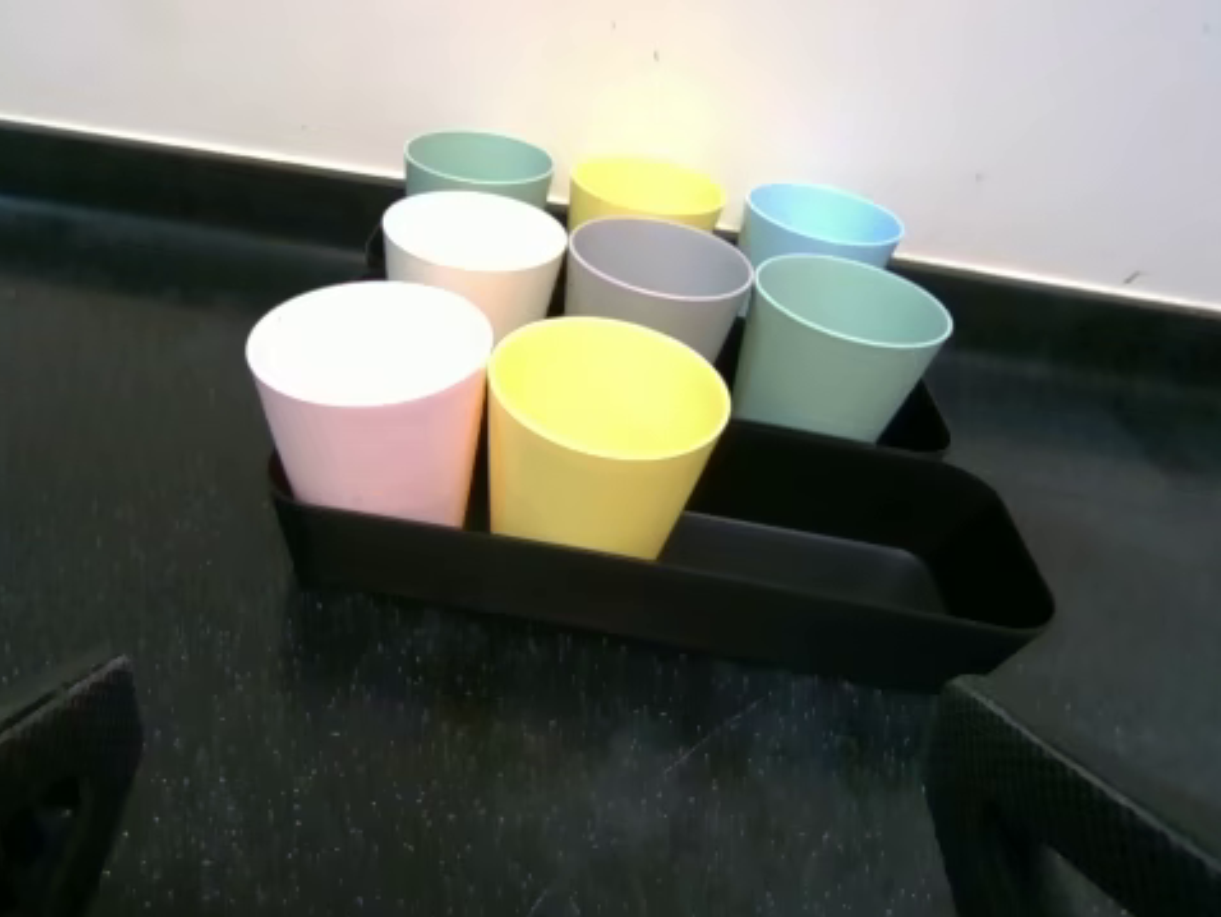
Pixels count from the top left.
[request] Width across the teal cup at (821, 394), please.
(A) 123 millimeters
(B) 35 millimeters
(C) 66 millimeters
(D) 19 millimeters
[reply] C
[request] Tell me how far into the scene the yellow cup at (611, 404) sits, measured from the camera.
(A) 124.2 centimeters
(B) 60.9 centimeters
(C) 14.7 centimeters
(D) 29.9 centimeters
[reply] D
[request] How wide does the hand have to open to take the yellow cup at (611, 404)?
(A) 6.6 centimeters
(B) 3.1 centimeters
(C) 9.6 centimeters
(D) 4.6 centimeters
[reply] A
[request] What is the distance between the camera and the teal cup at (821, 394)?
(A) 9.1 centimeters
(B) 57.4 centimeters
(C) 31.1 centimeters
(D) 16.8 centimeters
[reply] C
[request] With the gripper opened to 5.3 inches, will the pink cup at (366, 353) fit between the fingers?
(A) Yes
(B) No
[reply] A
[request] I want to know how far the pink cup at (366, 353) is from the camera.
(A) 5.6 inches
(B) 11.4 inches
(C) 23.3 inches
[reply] B
